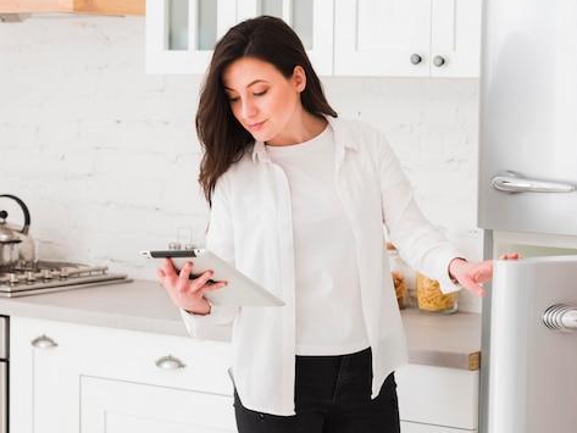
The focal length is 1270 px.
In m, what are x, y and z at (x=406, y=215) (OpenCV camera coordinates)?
(0.24, 0.00, 2.58)

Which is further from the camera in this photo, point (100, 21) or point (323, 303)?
point (100, 21)

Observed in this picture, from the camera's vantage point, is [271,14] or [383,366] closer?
[383,366]

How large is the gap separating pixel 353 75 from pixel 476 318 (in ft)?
2.31

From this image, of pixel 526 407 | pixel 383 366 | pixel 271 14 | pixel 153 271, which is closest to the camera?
pixel 526 407

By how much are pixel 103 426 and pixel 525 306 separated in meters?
1.51

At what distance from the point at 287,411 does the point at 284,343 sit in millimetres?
132

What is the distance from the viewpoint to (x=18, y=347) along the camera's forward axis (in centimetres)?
339

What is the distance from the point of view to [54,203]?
4.03 m

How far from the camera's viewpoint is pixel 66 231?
13.2ft

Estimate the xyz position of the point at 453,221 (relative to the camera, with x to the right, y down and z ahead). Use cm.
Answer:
(43, 1, 335)

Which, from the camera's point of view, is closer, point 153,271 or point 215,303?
point 215,303

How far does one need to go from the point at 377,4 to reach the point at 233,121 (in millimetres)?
641

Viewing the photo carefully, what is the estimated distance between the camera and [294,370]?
97.5 inches

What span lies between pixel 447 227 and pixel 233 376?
0.99 m

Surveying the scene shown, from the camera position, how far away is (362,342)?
2514 millimetres

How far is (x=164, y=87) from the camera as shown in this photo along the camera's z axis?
150 inches

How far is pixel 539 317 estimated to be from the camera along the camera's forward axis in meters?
2.11

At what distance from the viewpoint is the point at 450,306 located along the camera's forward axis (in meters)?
3.28

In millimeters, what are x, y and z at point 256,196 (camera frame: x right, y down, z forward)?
(-63, -39, 2533)

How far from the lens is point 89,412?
10.8 feet

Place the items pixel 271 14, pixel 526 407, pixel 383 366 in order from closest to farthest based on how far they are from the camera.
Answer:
pixel 526 407, pixel 383 366, pixel 271 14

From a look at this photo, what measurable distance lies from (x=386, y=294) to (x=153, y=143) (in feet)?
4.75
